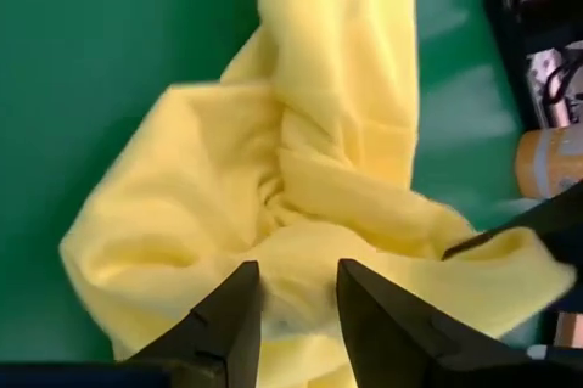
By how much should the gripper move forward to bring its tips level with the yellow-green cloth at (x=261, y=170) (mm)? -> 68
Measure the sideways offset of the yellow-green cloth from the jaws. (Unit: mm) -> left by 9
